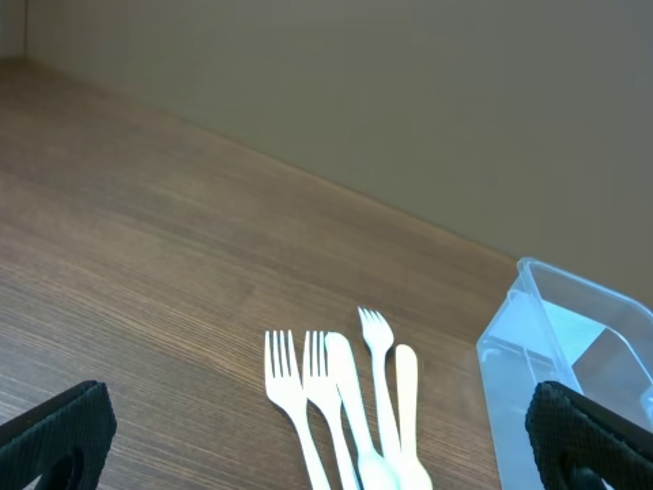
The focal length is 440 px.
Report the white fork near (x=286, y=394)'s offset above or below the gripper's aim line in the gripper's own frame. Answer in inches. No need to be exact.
down by 6

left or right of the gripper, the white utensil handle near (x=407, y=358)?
right

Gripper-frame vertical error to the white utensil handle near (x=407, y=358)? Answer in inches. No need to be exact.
down by 7

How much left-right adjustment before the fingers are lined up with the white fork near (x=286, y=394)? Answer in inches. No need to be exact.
left by 1

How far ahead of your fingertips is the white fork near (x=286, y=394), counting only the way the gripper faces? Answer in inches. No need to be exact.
6

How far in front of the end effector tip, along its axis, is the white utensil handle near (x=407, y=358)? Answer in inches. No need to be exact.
9

